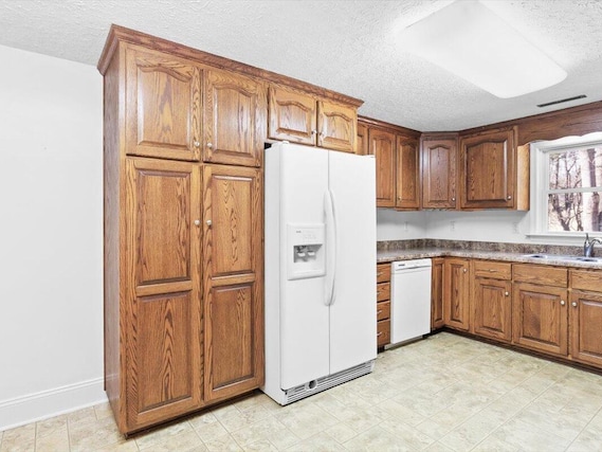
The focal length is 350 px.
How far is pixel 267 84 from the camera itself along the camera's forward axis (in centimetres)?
259

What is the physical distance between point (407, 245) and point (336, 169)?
2.30m

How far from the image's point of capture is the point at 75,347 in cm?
243

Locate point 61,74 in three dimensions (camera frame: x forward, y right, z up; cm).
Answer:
(237, -160, 101)

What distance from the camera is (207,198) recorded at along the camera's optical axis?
7.58ft

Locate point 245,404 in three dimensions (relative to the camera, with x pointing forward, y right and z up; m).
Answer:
(2.47, -0.38, -1.25)

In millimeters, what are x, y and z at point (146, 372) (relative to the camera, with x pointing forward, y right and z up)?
(2106, -917, -867)

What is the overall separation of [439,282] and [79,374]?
11.3ft

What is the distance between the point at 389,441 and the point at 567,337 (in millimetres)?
2107

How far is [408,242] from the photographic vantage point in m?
4.59

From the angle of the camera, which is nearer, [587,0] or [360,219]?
[587,0]

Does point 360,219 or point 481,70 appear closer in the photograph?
point 481,70

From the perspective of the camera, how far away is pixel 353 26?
77.8 inches

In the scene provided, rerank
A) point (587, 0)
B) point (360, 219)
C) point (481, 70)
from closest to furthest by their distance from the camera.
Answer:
point (587, 0) < point (481, 70) < point (360, 219)

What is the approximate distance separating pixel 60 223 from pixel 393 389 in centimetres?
265

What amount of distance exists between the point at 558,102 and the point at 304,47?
2467mm

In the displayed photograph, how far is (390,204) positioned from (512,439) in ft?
7.98

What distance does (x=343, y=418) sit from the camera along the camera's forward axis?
2280 mm

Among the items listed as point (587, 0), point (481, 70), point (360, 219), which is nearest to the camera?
point (587, 0)

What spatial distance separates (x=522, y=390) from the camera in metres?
2.68

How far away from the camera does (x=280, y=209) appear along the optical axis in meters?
2.43

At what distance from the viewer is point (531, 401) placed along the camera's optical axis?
250cm

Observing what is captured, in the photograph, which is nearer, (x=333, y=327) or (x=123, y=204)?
(x=123, y=204)
